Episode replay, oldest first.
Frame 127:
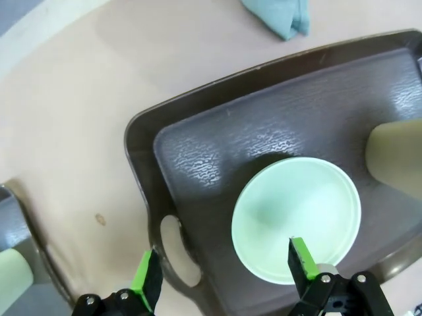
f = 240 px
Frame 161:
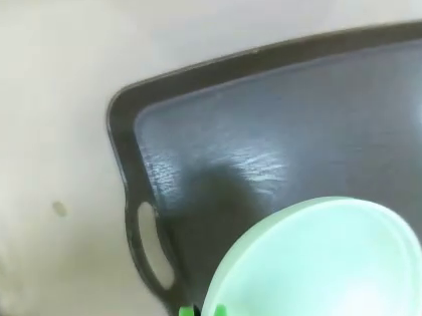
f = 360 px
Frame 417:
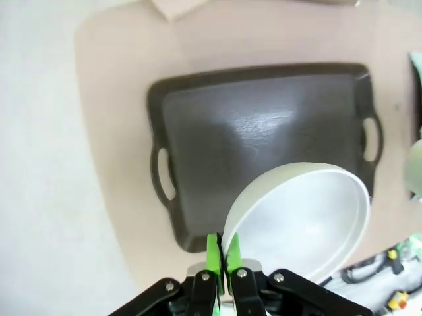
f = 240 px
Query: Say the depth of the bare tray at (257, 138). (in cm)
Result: 39.6
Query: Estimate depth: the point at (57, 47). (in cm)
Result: 30.8
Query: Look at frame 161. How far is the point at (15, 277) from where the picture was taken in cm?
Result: 30.6
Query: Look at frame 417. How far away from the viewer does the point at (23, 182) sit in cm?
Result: 34.4
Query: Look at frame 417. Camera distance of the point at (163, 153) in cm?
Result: 37.5
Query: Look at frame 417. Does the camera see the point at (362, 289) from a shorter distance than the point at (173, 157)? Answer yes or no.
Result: no
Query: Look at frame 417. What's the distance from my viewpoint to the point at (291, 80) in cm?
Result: 38.4
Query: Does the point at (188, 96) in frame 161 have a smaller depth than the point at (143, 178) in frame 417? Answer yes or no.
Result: yes
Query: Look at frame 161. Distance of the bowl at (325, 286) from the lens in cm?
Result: 15.2
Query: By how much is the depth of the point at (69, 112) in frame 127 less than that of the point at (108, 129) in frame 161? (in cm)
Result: 9.8
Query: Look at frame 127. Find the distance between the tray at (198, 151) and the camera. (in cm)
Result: 22.4
